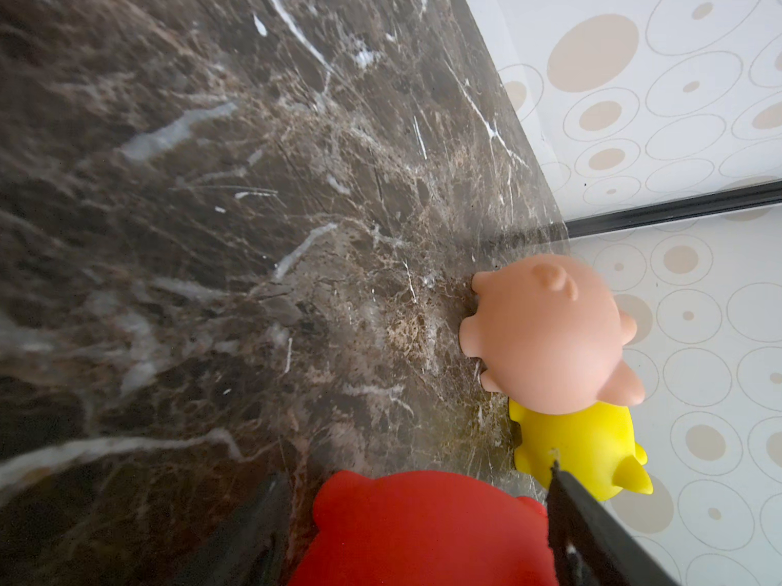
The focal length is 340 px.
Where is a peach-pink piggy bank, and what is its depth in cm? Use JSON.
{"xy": [548, 330], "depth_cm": 22.2}
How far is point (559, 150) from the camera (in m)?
0.605
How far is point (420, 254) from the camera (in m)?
0.220
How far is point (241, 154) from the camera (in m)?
0.122
